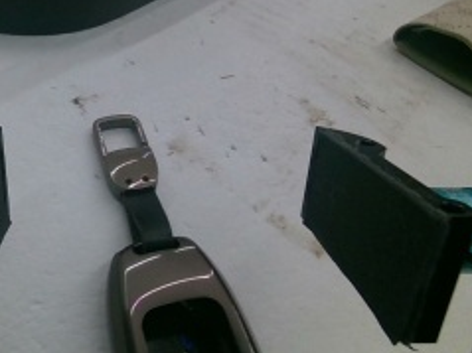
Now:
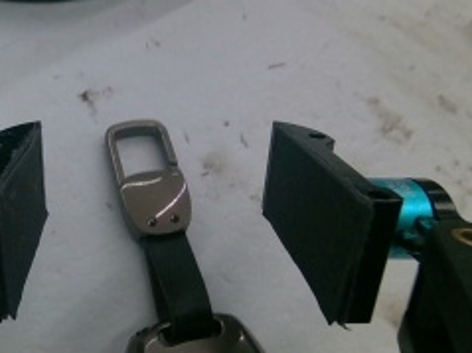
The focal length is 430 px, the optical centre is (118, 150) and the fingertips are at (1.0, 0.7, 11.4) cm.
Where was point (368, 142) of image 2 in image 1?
[299, 130]
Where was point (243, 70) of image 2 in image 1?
[201, 80]
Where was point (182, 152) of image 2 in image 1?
[153, 138]
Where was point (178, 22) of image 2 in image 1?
[149, 47]
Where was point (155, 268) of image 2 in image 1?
[132, 212]
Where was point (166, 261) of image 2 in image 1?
[139, 206]
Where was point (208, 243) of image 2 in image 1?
[173, 200]
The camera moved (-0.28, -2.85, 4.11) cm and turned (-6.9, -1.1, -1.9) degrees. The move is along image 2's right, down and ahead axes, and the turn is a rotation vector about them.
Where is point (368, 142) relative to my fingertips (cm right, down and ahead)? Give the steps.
Same point in image 1: (299, 130)
Lens distortion: small
With the camera's turn undone = (299, 130) rotated by (6.9, 1.1, 1.9) degrees = (313, 83)
Shift in y = 83 - 142 = -59 px
Pixels from centre = 83 - 150 = -67 px
Depth = (focal length · move down - pixels from centre · move ahead) / shift = (430 · (-2.85) - (-67) · 4.11) / (-59) = (-1225.5 - (-275.37)) / (-59) = -950.13 / (-59) = 16.1 cm
Right of the camera = (x - centre x) · depth / focal length = (368 - 118) · 16.1 / 430 = 9.4 cm
Down from the camera = (y - centre y) · depth / focal length = (142 - 150) · 16.1 / 430 = -0.3 cm
From the fingertips = (right, down, depth) - fingertips = (9.4, -0.3, 16.1) - (1.0, 0.7, 11.4) = (8.4, -1.0, 4.7) cm
Would closing now pinch that exact spot? no
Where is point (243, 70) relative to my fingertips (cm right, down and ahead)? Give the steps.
Same point in image 1: (201, 80)
Lens distortion: small
With the camera's turn undone = (201, 80) rotated by (6.9, 1.1, 1.9) degrees = (215, 28)
Shift in y = 28 - 70 = -42 px
Pixels from centre = 28 - 150 = -122 px
Depth = (focal length · move down - pixels from centre · move ahead) / shift = (430 · (-2.85) - (-122) · 4.11) / (-42) = (-1225.5 - (-501.42)) / (-42) = -724.08 / (-42) = 17.2 cm
Right of the camera = (x - centre x) · depth / focal length = (243 - 118) · 17.2 / 430 = 5.0 cm
Down from the camera = (y - centre y) · depth / focal length = (70 - 150) · 17.2 / 430 = -3.2 cm
From the fingertips = (right, down, depth) - fingertips = (5.0, -3.2, 17.2) - (1.0, 0.7, 11.4) = (4.0, -3.9, 5.8) cm
Would closing now pinch that exact spot? no
